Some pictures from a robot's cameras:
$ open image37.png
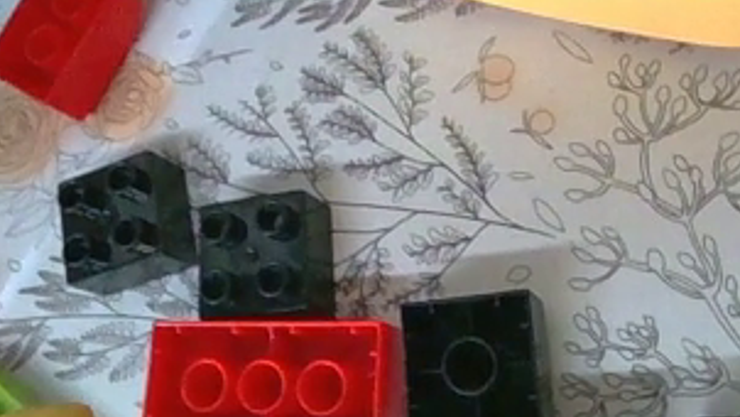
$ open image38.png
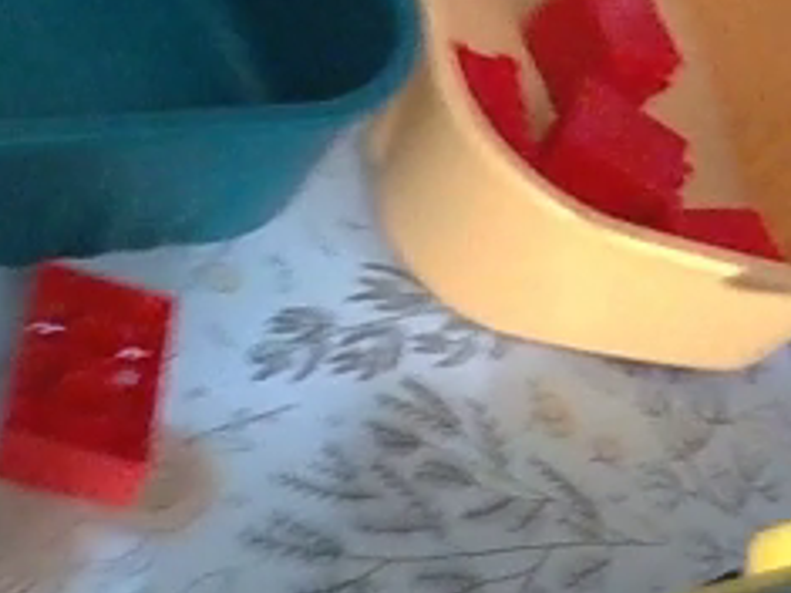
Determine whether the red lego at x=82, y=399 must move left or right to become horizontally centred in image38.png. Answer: right
